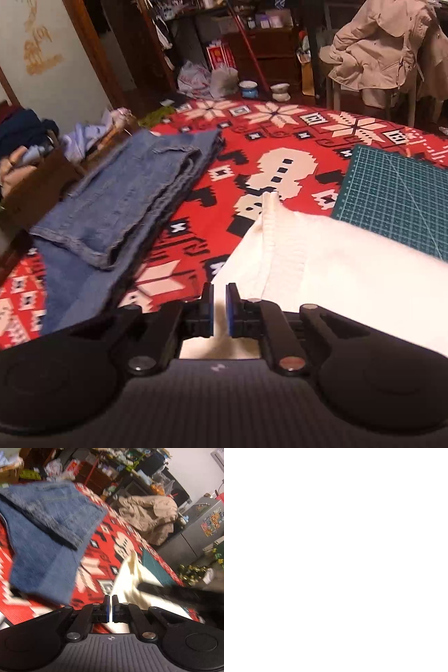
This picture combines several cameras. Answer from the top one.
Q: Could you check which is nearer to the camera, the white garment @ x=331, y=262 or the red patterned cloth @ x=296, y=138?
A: white garment
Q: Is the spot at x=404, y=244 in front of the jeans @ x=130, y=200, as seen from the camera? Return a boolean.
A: True
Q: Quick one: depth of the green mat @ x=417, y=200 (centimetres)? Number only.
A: 21.2
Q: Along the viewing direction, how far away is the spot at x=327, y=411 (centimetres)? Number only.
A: 3.8
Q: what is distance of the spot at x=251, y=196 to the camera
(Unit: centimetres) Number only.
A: 26.9
